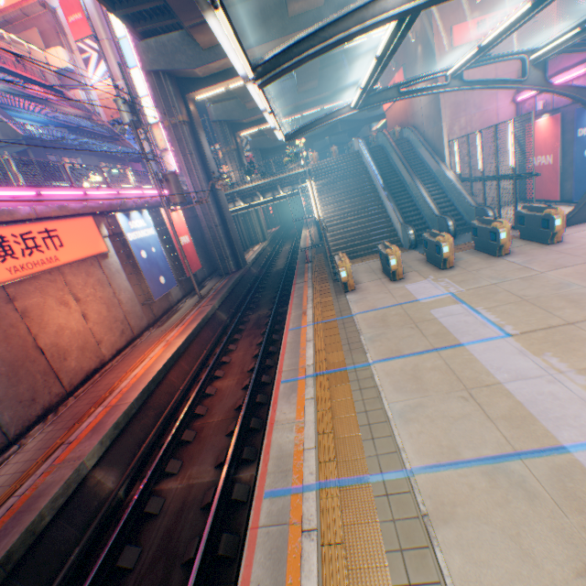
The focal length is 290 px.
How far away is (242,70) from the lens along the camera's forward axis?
16.4 feet

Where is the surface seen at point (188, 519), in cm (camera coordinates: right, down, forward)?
(-217, 470, 607)

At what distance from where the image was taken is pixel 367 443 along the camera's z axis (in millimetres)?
5152

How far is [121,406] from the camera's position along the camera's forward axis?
8.62 metres

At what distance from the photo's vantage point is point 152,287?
14.5 m

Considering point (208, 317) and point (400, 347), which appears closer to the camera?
point (400, 347)

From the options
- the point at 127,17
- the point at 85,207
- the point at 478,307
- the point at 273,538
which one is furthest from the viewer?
the point at 127,17

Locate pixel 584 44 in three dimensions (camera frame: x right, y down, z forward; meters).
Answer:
(10.40, -8.87, 10.45)

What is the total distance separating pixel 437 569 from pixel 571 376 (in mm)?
4234

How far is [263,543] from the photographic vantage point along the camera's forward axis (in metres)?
4.10

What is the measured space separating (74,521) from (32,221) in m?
9.15

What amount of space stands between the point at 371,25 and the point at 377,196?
15296 millimetres

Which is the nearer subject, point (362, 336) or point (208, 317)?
point (362, 336)

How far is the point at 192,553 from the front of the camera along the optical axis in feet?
17.3

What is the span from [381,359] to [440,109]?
17.9 metres

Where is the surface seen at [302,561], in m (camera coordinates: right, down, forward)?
(0.12, 3.45, 3.76)

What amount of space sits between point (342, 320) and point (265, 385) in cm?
338

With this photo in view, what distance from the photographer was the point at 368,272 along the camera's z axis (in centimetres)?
1404

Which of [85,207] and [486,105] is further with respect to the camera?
[486,105]

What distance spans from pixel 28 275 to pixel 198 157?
1455 cm

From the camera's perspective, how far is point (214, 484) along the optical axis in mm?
6688

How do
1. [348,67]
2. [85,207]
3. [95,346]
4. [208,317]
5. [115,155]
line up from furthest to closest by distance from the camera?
[115,155], [348,67], [208,317], [85,207], [95,346]

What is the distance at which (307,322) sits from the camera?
34.7 feet
